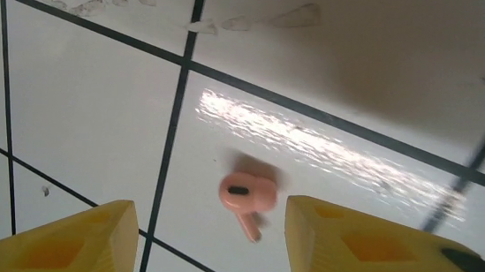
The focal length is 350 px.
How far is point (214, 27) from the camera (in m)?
0.126
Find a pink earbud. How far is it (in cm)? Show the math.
Position in the image: (246, 194)
Edge pixels: (219, 192), (262, 211)
Size in the image = sqrt((262 - 219)**2 + (211 - 192)**2) = 47 px
Real size ~ 1.8 cm
Distance from the camera = focal length * real size / size in the image = 350 * 1.8 / 47 = 13.4 cm
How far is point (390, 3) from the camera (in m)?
0.100
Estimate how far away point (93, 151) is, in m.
0.175
